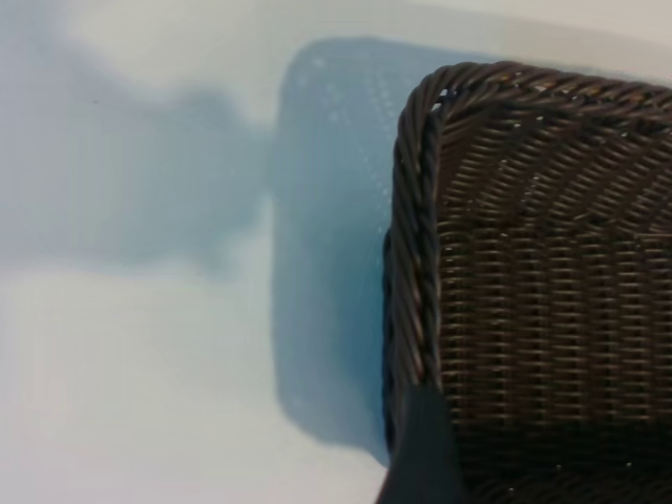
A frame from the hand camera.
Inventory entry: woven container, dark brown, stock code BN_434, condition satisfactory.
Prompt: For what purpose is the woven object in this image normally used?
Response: It is normally used for holding or storing items.

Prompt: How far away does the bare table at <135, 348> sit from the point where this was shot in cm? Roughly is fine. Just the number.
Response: 25

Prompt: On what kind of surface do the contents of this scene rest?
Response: A smooth, whitish surface

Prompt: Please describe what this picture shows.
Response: The picture shows part of an empty dark brown woven basket on a smooth, pale surface, with bluish shadows to its left and a blurred dark shape at the bottom edge.

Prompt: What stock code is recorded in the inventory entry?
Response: The recorded stock code is BN_434.

